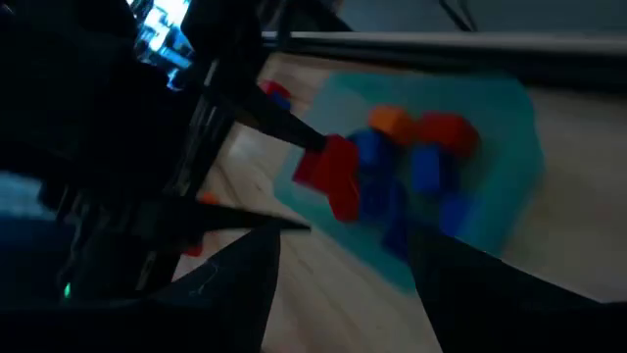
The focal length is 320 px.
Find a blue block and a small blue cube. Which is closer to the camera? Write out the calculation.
Blue block: at (434, 165), depth ≈ 21.9 cm
Small blue cube: at (379, 151), depth ≈ 26.8 cm
Depths: 21.9 < 26.8
Answer: blue block
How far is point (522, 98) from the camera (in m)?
0.22
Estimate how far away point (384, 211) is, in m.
0.25
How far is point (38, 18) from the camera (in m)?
0.11
